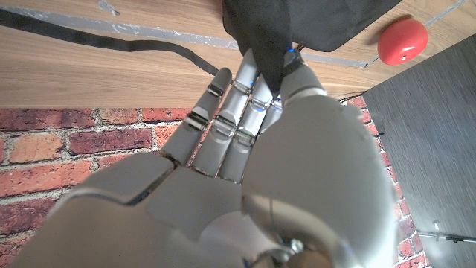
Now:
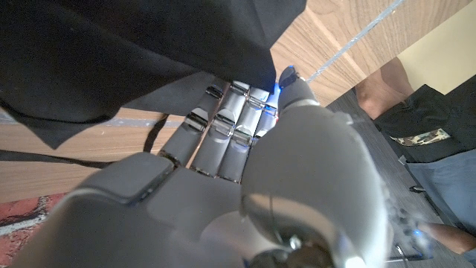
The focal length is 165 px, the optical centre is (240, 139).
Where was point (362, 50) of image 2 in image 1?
out of view
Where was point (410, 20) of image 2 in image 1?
out of view
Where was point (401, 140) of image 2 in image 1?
out of view
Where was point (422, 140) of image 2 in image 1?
out of view
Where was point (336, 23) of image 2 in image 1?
out of view
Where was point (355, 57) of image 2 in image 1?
out of view
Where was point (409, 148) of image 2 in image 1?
out of view
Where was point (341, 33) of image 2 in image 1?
out of view
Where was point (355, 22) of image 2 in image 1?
out of view
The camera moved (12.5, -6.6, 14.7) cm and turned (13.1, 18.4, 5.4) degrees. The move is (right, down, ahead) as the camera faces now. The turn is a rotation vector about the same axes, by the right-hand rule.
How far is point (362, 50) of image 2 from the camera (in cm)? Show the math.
Match in image 1: out of view, so can't triangulate
Estimated depth ≈ 33.4 cm
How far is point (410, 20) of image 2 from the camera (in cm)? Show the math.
Match in image 1: out of view, so can't triangulate
Estimated depth ≈ 30.9 cm
